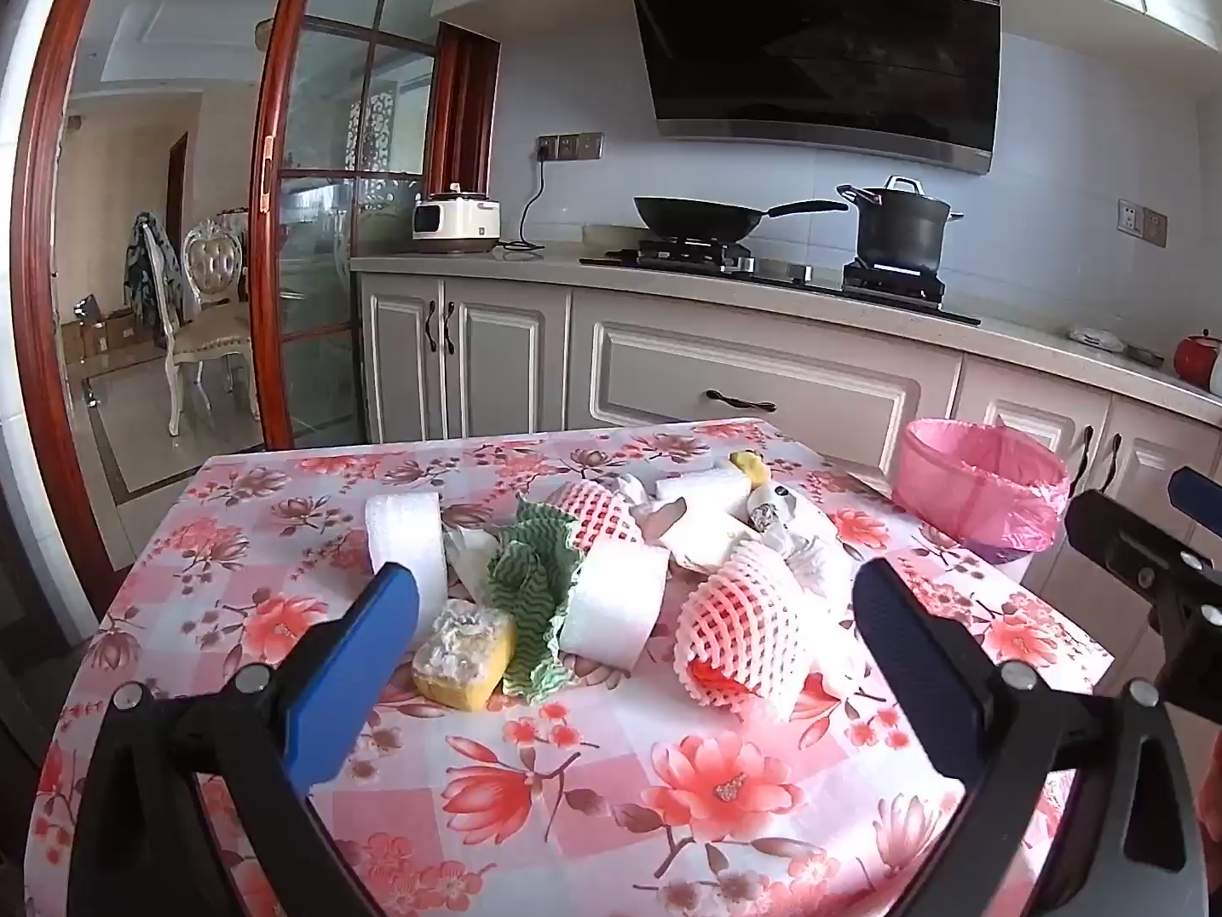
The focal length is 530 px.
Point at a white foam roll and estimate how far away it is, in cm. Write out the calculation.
Position in the image: (621, 579)
Edges: (574, 588), (659, 613)
Apparent span = √((659 - 574)² + (613 - 588)²) = 89 px
True span ≈ 5.3 cm
Depth = focal length · true span / apparent span = 530 · 5.3 / 89 = 31.6 cm
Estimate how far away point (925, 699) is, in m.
0.07
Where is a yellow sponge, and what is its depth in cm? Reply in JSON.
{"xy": [460, 664], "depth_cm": 26.8}
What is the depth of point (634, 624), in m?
0.30
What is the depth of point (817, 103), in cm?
106.7
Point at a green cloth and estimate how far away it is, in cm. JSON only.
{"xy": [532, 575], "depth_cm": 32.8}
